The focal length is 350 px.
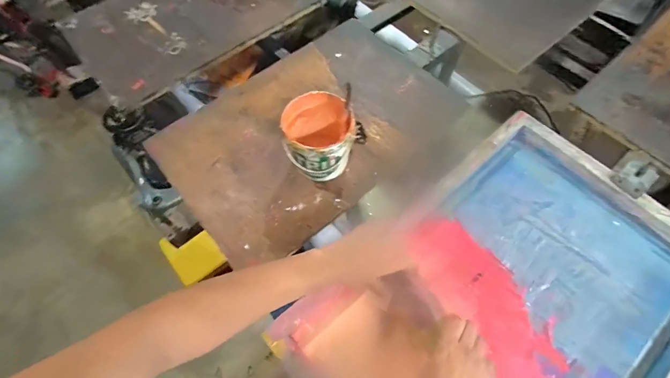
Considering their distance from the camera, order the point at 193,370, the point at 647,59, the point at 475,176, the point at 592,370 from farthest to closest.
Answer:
the point at 193,370 → the point at 647,59 → the point at 475,176 → the point at 592,370

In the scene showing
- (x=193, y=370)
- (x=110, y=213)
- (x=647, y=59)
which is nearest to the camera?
(x=647, y=59)

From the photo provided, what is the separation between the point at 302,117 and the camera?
26.32 inches

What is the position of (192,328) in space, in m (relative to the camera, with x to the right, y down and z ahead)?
(-0.142, 0.139, 0.351)

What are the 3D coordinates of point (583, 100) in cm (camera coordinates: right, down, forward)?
(56.8, -20.3, 80.6)

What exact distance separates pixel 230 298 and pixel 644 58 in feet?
3.432

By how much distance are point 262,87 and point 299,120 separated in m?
0.213

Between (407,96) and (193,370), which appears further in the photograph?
(193,370)

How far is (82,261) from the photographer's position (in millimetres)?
1810

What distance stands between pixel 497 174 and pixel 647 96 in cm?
42.8

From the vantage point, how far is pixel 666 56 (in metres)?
0.848

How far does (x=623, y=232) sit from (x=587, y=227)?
0.192 feet

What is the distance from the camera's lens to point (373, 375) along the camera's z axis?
542mm

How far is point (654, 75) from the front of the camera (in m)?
0.815

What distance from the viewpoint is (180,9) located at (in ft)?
3.558

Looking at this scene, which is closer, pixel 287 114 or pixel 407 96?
pixel 287 114

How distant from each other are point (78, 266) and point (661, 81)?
7.769 feet

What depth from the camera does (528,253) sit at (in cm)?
62.8

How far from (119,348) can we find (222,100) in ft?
2.043

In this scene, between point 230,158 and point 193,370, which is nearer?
point 230,158

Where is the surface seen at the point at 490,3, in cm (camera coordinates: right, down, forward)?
(48.0, -57.0, 108.6)

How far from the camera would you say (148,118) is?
1.601 m

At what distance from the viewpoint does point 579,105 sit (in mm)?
811
